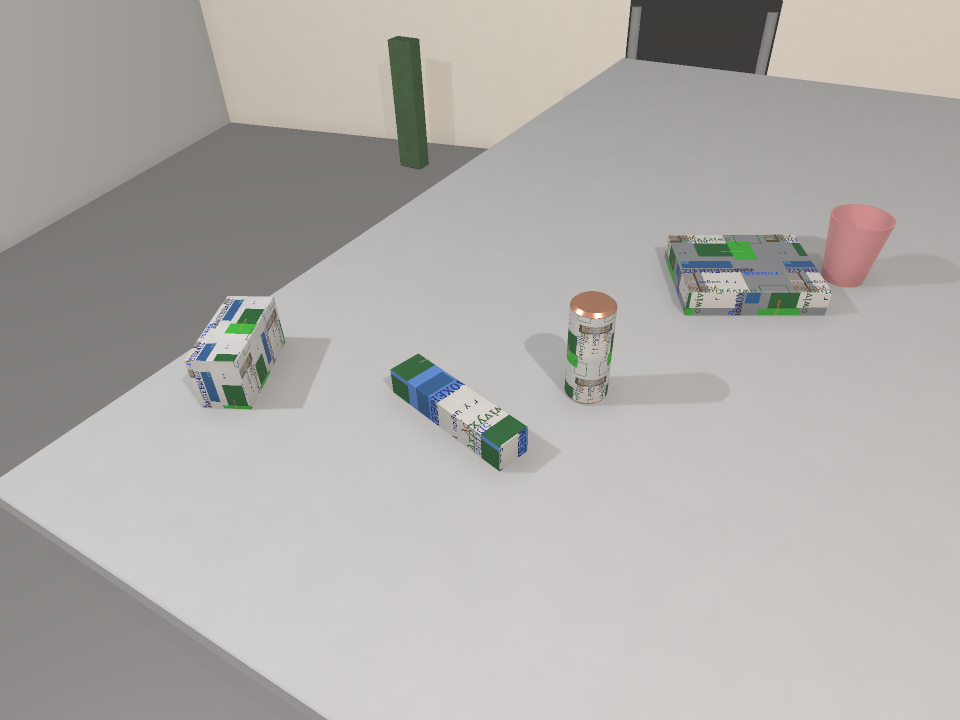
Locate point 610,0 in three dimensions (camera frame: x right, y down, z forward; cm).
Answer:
(53.3, -146.8, 278.3)

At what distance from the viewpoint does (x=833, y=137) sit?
58.43 inches

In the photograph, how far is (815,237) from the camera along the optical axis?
1.141 metres

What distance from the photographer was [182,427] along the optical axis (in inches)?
32.30

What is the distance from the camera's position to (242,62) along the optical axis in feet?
11.506

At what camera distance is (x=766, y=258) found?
1.014m

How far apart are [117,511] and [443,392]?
0.370 metres

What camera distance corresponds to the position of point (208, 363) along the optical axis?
800 millimetres

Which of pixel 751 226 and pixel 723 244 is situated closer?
pixel 723 244

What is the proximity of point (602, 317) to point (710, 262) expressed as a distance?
345 mm

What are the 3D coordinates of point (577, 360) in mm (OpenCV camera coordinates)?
(114, 1, 794)

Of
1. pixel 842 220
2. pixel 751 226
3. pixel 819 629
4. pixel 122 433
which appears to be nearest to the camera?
pixel 819 629

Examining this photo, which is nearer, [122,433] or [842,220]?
[122,433]

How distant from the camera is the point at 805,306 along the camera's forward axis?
95.5 cm

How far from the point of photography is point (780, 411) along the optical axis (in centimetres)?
81.3

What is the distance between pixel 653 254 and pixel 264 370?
0.635m

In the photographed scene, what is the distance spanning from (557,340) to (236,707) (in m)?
0.922

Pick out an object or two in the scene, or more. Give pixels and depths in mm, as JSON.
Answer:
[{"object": "box", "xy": [745, 276], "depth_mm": 976}, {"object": "cup", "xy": [854, 244], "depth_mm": 968}]
